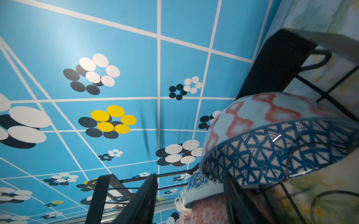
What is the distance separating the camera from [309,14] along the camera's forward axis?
12.9 centimetres

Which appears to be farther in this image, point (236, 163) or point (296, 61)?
point (236, 163)

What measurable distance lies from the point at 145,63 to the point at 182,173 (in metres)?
0.44

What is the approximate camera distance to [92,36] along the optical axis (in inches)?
6.70

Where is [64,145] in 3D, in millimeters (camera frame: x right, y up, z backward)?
(-291, -80, -299)

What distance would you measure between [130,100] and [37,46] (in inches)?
5.27

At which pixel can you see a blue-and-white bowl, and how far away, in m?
(271, 151), 0.146 m

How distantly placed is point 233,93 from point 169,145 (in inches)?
9.09

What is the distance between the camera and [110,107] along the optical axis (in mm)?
251

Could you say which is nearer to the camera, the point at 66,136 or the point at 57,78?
the point at 57,78

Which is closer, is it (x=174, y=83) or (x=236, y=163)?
(x=236, y=163)

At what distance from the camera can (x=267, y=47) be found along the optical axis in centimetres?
9.6

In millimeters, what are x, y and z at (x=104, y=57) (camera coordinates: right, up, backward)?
(-124, 75, -189)

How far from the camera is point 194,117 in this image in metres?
0.31

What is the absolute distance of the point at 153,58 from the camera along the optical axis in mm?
203

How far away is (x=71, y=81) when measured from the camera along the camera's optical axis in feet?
0.67

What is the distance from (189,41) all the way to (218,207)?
0.21 meters

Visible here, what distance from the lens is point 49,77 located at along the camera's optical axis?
0.20 m
